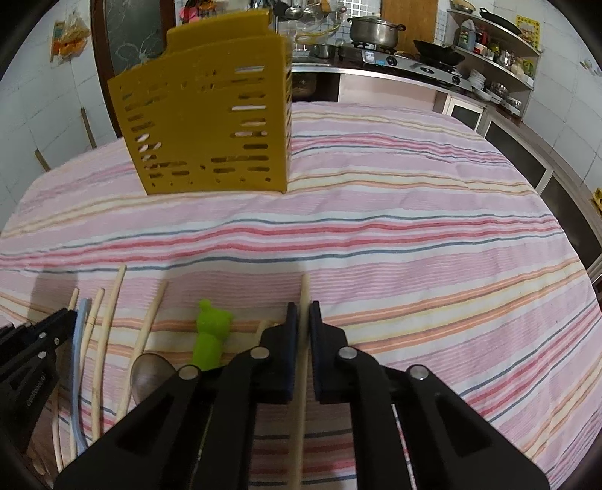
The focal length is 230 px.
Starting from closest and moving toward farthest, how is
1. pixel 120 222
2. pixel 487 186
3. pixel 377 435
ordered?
pixel 377 435, pixel 120 222, pixel 487 186

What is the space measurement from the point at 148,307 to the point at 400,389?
0.149m

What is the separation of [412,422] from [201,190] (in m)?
0.222

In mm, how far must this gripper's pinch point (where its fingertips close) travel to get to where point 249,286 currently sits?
37

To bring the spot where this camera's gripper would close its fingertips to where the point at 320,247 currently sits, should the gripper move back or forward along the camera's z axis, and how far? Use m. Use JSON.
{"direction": "forward", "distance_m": 0.028}

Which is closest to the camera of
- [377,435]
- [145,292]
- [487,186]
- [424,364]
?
[377,435]

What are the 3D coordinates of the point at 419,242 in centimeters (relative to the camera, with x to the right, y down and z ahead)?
(9.0, -0.4, 16.1)

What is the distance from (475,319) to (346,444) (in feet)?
0.375

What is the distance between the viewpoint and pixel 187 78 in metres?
0.118

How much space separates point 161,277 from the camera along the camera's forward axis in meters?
0.140

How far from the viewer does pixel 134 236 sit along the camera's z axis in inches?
6.38

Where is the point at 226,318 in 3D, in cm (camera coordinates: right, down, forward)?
(-4.1, 3.9, 11.9)

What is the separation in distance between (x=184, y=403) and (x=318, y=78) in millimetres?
1122

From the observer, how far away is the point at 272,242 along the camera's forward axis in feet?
0.520

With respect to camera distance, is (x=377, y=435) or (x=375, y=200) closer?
(x=377, y=435)

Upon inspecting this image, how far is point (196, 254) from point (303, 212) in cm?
8.6

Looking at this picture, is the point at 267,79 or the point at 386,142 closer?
the point at 267,79

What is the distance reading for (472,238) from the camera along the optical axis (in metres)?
0.163

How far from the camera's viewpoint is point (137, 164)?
172 mm

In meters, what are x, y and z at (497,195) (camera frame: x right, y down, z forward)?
(0.240, -0.064, 0.203)

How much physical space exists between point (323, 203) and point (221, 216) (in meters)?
0.081

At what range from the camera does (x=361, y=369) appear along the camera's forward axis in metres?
0.065

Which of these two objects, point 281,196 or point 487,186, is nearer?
point 281,196

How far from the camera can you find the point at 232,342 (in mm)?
118

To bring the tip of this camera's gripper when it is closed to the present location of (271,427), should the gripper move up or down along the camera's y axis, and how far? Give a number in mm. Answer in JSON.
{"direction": "down", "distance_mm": 53}

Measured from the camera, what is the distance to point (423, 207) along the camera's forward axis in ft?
0.604

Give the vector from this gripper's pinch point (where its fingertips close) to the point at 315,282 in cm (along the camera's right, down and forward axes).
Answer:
(0.7, -1.5, 1.2)
